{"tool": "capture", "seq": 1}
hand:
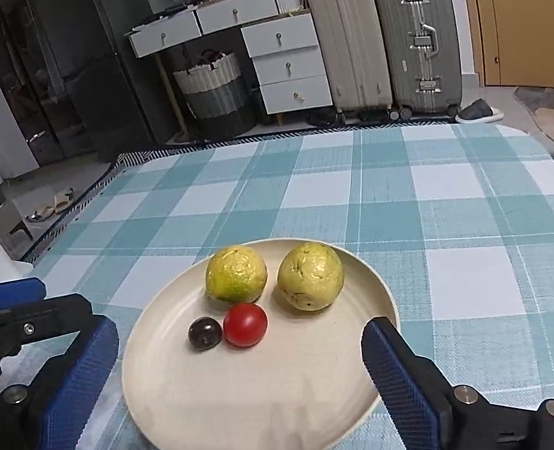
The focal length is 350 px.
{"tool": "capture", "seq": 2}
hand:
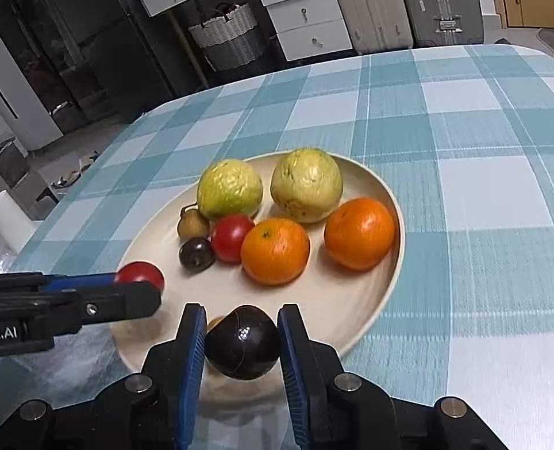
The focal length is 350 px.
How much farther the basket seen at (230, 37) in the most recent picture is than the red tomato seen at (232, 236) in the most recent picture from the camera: one hundred thirty-six centimetres.
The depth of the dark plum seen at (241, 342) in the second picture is eleven centimetres.
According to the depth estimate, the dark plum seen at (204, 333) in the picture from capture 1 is twenty-five centimetres from the camera.
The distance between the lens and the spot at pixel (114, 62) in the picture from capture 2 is one hundred eighty-three centimetres.
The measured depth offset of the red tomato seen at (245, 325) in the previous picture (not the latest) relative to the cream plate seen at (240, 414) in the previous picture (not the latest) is three centimetres.
